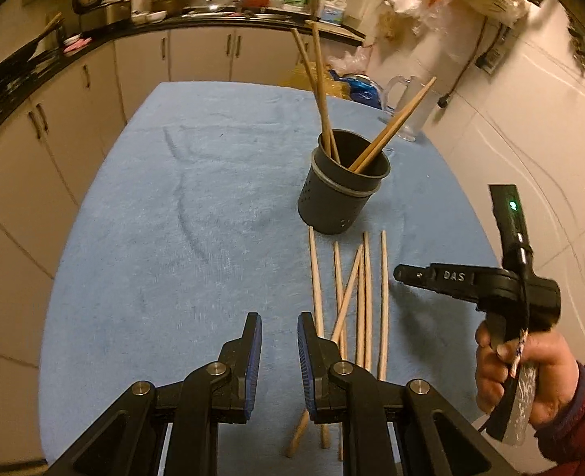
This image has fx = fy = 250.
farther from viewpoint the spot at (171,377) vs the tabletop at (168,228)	the tabletop at (168,228)
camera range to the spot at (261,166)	34.4 cm
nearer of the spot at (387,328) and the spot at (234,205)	the spot at (387,328)
